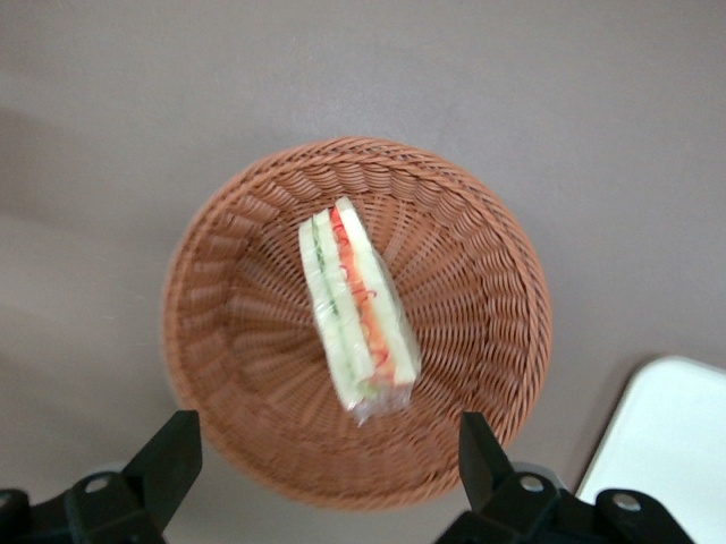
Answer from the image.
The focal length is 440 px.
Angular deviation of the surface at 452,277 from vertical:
82°
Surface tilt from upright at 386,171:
22°
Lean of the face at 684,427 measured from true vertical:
90°
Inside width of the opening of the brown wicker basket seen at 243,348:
0.27 m
